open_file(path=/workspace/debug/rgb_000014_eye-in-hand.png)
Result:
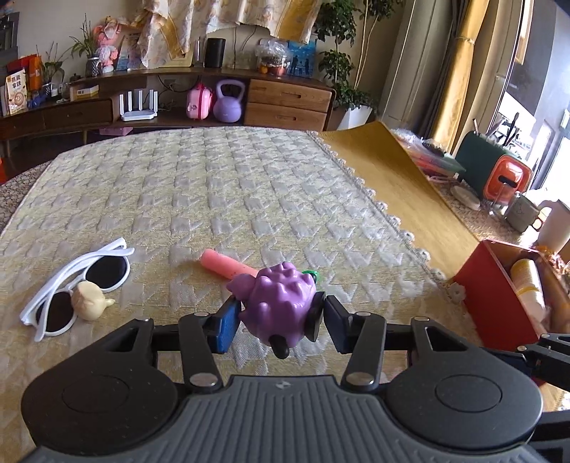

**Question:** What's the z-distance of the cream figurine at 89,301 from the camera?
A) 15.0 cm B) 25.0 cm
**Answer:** A

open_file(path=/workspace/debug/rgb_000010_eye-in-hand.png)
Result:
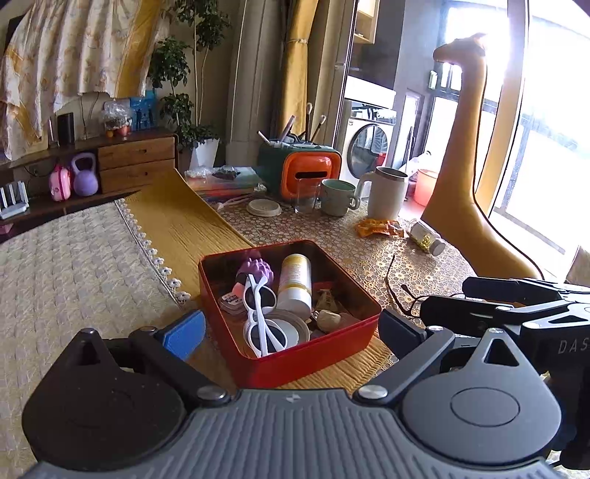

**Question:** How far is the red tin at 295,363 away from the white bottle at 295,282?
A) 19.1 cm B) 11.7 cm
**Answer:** B

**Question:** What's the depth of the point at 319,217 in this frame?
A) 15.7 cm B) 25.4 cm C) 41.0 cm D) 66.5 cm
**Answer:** D

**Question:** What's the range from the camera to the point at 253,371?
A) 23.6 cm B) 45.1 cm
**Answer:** A

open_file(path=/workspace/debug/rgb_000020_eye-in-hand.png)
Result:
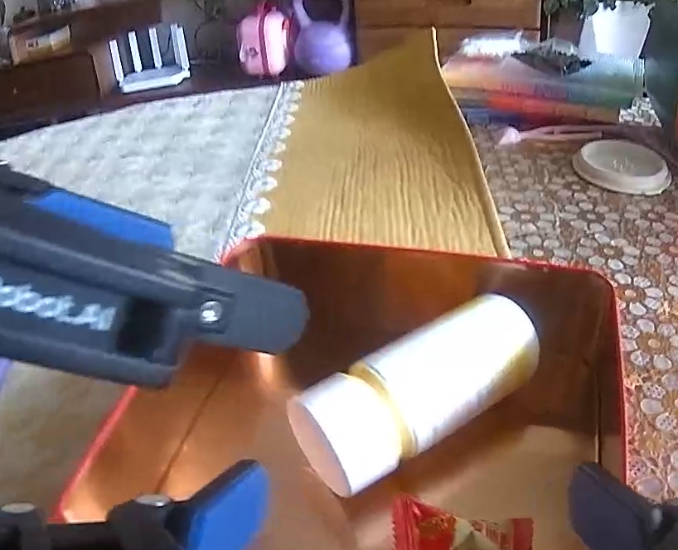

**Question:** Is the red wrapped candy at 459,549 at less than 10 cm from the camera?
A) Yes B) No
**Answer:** B

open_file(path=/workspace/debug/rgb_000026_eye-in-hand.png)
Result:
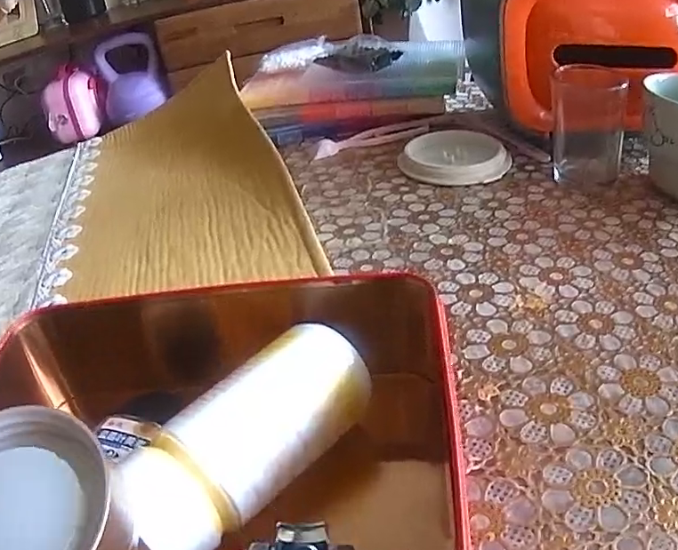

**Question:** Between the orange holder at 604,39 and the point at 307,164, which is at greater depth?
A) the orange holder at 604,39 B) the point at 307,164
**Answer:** B

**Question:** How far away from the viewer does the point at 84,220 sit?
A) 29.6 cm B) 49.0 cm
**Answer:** B

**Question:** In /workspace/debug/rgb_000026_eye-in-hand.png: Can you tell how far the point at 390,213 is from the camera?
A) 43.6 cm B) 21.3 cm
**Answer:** A

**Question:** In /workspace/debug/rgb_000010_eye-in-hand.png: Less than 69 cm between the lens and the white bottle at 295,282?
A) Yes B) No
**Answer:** A

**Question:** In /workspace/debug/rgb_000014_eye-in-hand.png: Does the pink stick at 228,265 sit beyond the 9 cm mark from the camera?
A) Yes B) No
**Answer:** A

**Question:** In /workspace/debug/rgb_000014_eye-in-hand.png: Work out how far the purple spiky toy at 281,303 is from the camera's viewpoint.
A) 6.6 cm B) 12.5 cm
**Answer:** B

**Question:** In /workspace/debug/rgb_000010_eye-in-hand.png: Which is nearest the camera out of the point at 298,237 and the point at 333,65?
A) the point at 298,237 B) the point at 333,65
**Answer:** A

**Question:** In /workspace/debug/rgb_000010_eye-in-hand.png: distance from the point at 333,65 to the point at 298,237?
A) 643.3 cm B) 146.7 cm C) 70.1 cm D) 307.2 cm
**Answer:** B

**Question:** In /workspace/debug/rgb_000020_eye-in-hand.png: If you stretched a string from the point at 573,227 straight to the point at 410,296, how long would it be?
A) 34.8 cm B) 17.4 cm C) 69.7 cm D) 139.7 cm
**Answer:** B

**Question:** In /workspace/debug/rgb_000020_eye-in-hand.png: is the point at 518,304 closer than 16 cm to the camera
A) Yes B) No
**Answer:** B

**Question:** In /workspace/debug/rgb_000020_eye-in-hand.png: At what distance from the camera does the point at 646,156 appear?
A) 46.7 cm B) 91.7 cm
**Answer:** A

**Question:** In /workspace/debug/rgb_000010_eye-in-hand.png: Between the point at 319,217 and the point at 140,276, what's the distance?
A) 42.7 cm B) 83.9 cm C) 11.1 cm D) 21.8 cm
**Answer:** A

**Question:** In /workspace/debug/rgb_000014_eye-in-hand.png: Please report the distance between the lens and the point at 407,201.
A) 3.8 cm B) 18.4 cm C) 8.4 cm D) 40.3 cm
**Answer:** D

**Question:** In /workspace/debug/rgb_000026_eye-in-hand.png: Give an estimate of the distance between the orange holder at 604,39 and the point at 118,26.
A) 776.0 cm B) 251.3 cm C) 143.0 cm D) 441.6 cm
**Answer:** C

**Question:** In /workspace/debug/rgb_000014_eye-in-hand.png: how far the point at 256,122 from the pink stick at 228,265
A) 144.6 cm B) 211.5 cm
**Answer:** A

